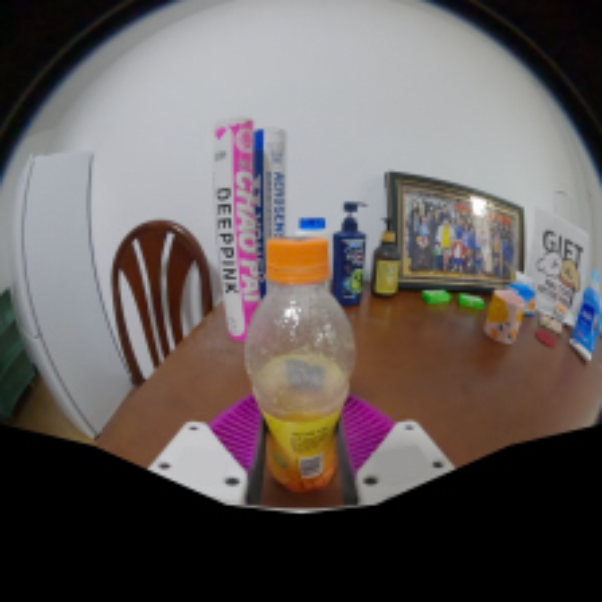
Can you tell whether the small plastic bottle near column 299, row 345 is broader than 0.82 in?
yes

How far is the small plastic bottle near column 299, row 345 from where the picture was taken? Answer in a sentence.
The small plastic bottle near column 299, row 345 has a depth from the camera of 10.1 cm.

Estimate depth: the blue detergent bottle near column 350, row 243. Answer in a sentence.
Along the camera's viewing axis, the blue detergent bottle near column 350, row 243 is 49.9 cm out.

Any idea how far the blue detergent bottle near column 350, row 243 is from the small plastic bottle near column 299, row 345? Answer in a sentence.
Measured point to point, the blue detergent bottle near column 350, row 243 and the small plastic bottle near column 299, row 345 are 43.7 cm apart.

